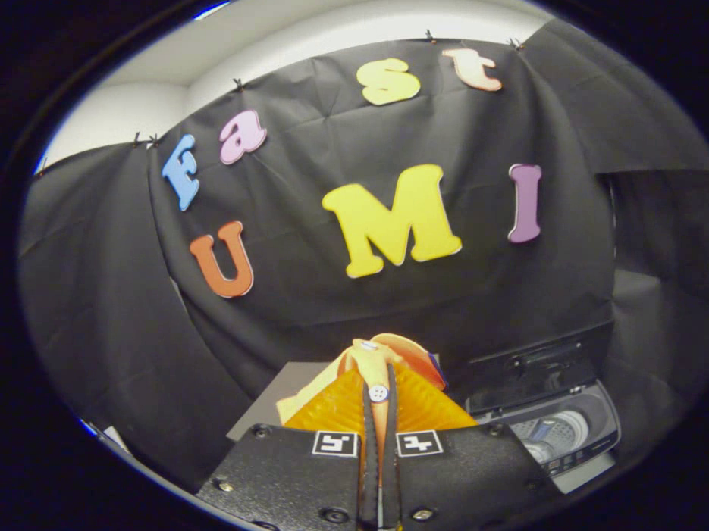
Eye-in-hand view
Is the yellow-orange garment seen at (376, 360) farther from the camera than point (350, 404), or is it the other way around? yellow-orange garment seen at (376, 360)
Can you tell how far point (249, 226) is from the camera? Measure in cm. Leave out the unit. 73.4
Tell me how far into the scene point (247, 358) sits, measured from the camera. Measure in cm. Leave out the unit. 93.4
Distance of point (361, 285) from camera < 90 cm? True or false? true
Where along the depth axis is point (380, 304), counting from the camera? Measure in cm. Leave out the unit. 75.7
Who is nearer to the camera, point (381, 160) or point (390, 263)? point (381, 160)
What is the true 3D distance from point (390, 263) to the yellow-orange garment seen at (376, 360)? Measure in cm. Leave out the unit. 57.5
